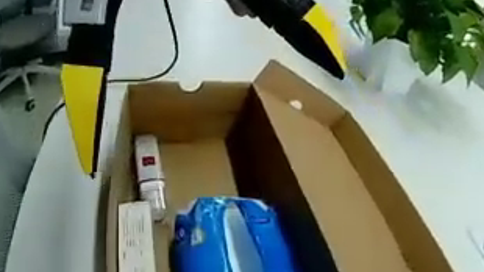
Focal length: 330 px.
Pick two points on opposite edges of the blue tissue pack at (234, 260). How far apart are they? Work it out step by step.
Actual size ≈ 9.2 cm
Endpoints: (175, 271), (289, 250)
Size in pixels = √((289 − 175)² + (271 − 250)²) = 116 px
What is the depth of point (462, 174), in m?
0.527
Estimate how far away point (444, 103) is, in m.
0.758
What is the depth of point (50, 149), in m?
0.350
